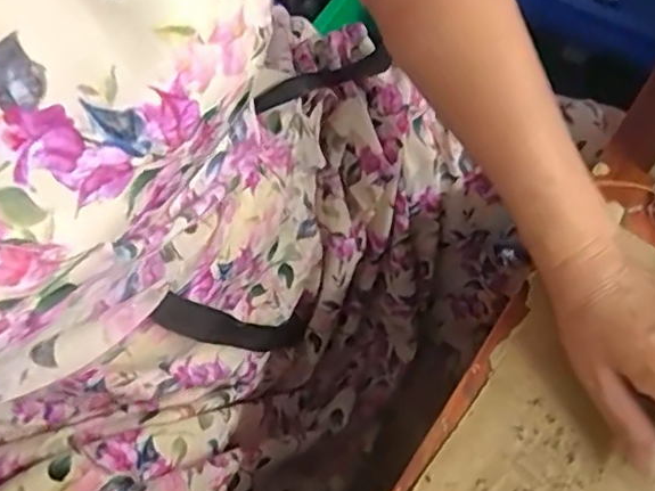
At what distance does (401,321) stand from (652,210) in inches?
10.19

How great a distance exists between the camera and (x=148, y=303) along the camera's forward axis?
1.160 feet

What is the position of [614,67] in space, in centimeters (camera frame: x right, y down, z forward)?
(29.3, -18.1, 64.7)

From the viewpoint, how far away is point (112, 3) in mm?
203

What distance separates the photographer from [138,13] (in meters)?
0.206

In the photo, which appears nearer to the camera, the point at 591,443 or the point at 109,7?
the point at 109,7

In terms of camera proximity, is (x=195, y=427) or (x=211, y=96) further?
(x=195, y=427)

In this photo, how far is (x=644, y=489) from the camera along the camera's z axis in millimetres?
349

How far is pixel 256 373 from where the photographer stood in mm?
512

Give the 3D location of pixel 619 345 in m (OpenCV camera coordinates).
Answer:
(0.149, 0.051, 0.323)

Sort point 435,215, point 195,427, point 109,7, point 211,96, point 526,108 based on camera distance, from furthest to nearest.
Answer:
point 435,215 > point 195,427 > point 526,108 > point 211,96 > point 109,7

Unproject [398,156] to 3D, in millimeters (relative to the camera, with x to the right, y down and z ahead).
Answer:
(55, -67, 495)

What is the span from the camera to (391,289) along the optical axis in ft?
1.902

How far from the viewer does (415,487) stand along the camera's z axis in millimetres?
361

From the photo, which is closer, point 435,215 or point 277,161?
point 277,161

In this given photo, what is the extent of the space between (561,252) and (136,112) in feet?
0.765

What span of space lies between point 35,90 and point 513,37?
247 millimetres

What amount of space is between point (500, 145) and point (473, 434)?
0.536 feet

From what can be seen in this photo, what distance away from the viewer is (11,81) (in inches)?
7.63

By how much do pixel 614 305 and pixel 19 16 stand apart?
0.288 metres

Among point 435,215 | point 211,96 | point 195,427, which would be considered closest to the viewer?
point 211,96

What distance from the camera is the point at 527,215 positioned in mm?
359

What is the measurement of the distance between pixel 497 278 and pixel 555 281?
9.24 inches
